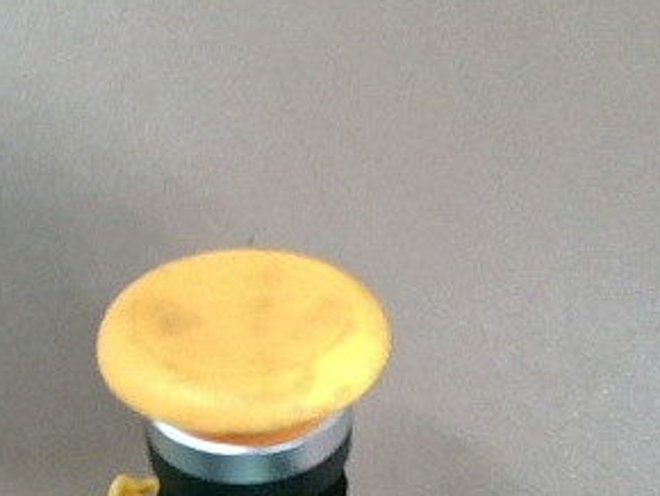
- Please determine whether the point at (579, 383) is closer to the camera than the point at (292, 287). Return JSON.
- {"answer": false}
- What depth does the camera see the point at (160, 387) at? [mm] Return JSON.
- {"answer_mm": 104}
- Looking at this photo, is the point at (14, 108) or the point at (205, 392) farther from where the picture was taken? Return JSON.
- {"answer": "point at (14, 108)"}
